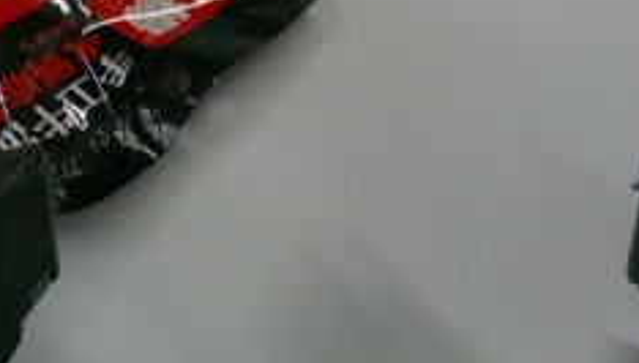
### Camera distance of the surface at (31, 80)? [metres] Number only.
0.156

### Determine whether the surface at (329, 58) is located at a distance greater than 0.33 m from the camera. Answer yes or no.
no

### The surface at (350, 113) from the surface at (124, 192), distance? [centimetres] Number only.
6.7

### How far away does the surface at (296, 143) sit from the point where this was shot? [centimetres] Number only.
16.7

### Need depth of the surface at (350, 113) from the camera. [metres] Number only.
0.172

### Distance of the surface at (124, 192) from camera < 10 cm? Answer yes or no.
no

